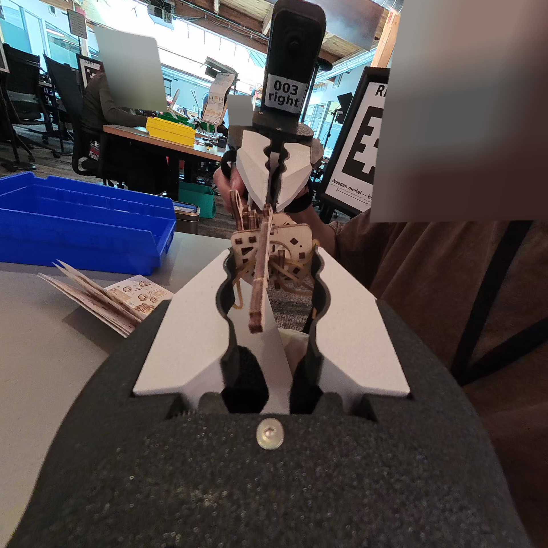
i need the depth for pixel 231,229
[metres] A rough figure will do. Tell me briefly. Answer: Looks like 2.46 metres.
What's the camera depth reading for pixel 56,219 in metres? A rough figure will do. Tell me briefly. Answer: About 0.36 metres from the camera.
Camera distance of pixel 92,444 in metres? A rough figure will do. Tell me briefly. Answer: Close to 0.05 metres.
